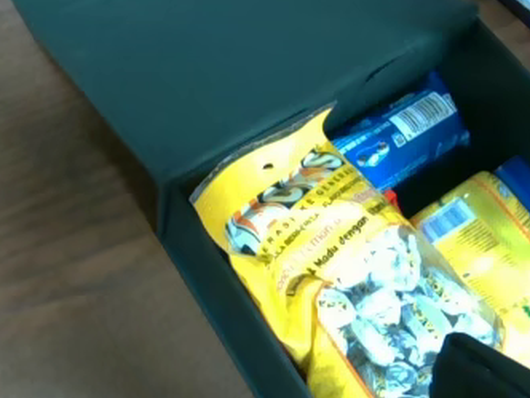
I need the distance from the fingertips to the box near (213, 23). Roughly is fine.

about 240 millimeters

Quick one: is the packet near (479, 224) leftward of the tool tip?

no

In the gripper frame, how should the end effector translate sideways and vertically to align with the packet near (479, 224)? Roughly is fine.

right by 148 millimeters; down by 66 millimeters

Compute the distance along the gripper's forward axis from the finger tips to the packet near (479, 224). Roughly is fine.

about 155 millimeters

